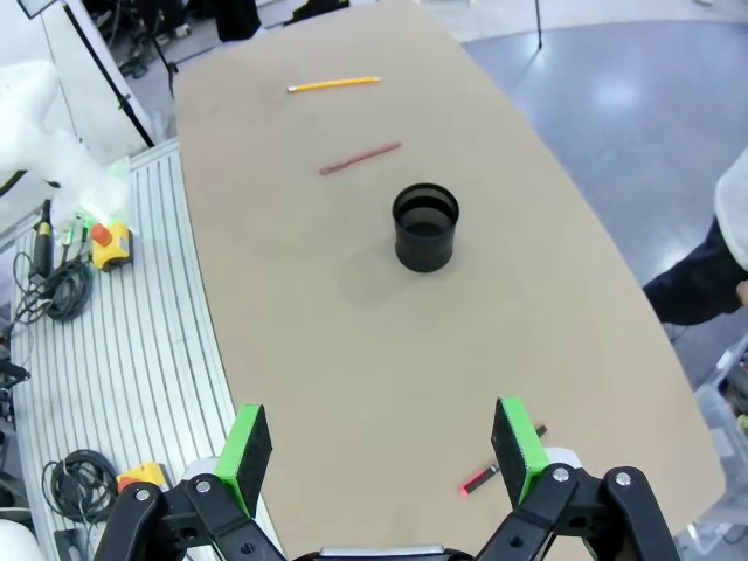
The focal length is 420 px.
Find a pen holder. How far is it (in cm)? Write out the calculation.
Position in the image: (424, 209)
Edge pixels: (426, 184), (426, 271)
Size in the image = 271 - 184 = 87 px
Actual size: about 11.8 cm
Depth = focal length * actual size / size in the image = 420 * 11.8 / 87 = 57.0 cm
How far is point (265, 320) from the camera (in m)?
0.579
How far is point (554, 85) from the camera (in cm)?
200.0
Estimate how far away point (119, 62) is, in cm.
236.2
